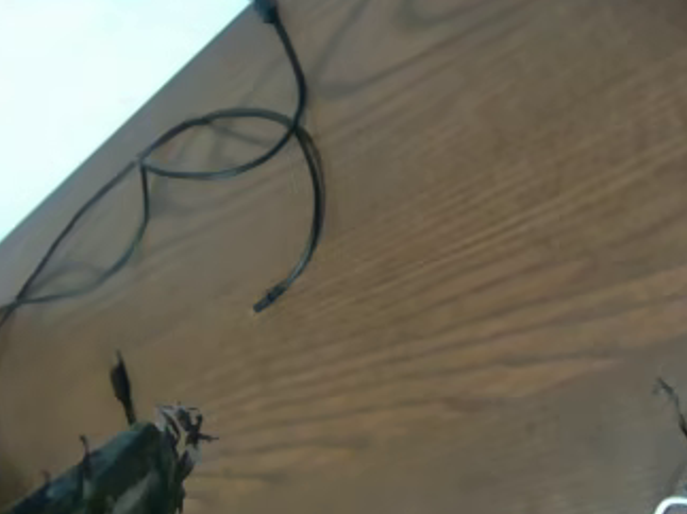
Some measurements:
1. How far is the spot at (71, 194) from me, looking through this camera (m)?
0.724
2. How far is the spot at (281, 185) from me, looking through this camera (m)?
0.504
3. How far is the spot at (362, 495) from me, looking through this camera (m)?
0.428
